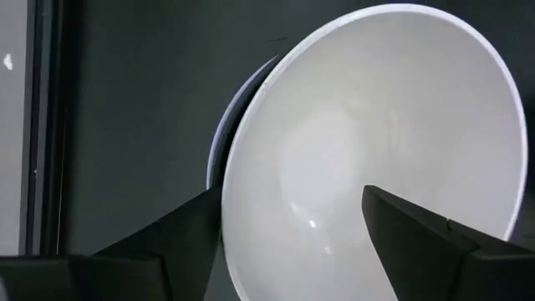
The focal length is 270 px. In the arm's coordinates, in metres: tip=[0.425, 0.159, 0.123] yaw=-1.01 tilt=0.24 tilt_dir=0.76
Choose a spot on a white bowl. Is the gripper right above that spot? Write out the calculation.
White bowl: pixel (385, 108)
Spot straight below the gripper: (288, 159)
Gap right in the image ≈ 0.055 m
Gap up in the image ≈ 0.040 m
Image right, in the arm's axes = (cos(yaw), sin(yaw)) = (cos(-1.01), sin(-1.01)) = (0.532, -0.847)
Image up, in the arm's axes = (-sin(yaw), cos(yaw)) = (0.847, 0.532)
Move = gap right * image right + gap up * image up = 0.055 * (0.532, -0.847) + 0.040 * (0.847, 0.532) = (0.063, -0.025) m
Target = tip + move = (0.425, 0.159) + (0.063, -0.025) = (0.488, 0.134) m
Length of the move = sqrt(0.063^2 + (-0.025)^2) = 0.068 m
Lined up (within 0.02 m)? 0.068 >= 0.02, so no
